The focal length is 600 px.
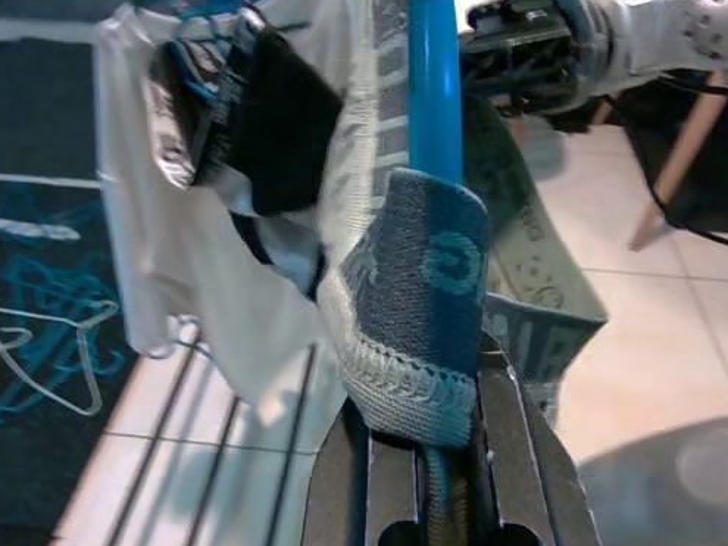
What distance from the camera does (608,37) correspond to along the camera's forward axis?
296mm

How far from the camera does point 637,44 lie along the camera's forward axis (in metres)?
0.305

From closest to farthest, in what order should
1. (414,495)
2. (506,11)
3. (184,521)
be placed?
1. (414,495)
2. (506,11)
3. (184,521)

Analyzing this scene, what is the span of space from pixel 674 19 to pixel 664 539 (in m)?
0.342

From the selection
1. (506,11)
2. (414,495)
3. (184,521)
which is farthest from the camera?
(184,521)

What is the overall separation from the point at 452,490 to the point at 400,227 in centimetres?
3.4

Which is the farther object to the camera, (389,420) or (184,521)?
(184,521)

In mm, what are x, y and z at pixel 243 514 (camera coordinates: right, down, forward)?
(-193, 387, 979)

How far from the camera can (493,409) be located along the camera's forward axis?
7.6cm

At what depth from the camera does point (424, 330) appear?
0.075 meters

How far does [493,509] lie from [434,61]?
75 mm

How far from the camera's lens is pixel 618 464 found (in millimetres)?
469

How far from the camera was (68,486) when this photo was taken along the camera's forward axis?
1018 millimetres

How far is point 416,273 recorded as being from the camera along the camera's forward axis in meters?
0.077

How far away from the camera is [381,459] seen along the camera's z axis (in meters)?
0.071

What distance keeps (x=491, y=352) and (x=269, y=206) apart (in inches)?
16.31

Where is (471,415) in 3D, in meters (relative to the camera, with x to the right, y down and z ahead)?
(0.014, 0.018, 0.075)

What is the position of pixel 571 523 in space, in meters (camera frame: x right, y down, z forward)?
(0.023, 0.027, 0.066)

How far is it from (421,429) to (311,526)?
1.7 cm

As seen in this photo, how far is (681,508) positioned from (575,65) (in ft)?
1.012

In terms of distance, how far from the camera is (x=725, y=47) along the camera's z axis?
1.021 feet

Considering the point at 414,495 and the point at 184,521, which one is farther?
the point at 184,521

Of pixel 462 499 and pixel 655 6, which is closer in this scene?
pixel 462 499
